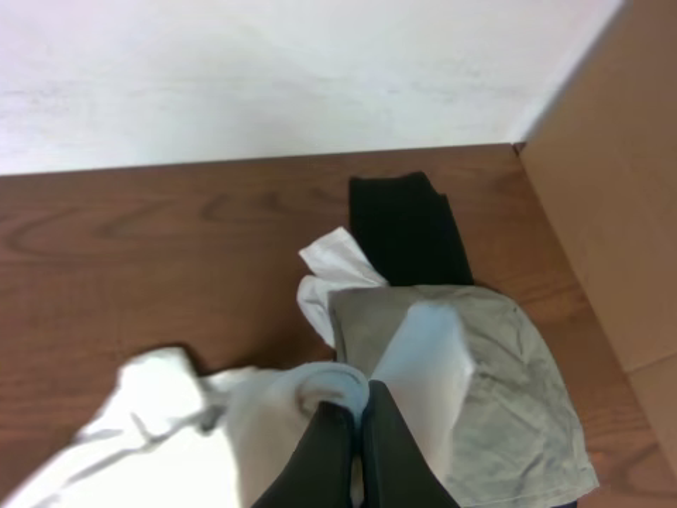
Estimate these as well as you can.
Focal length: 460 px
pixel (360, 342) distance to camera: 0.546 m
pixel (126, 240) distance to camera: 0.626 m
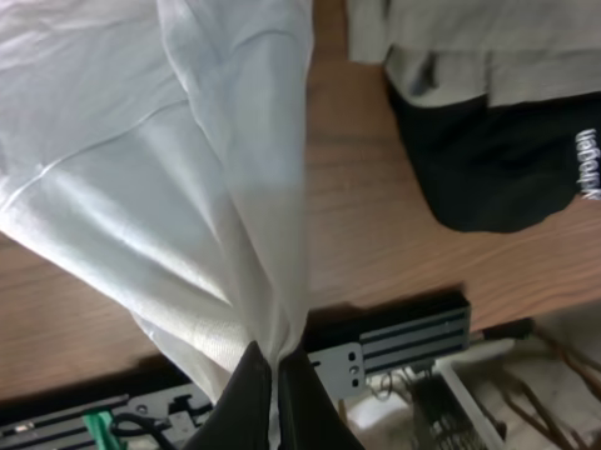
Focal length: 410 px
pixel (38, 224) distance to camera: 0.244 m
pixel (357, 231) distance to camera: 0.320 m
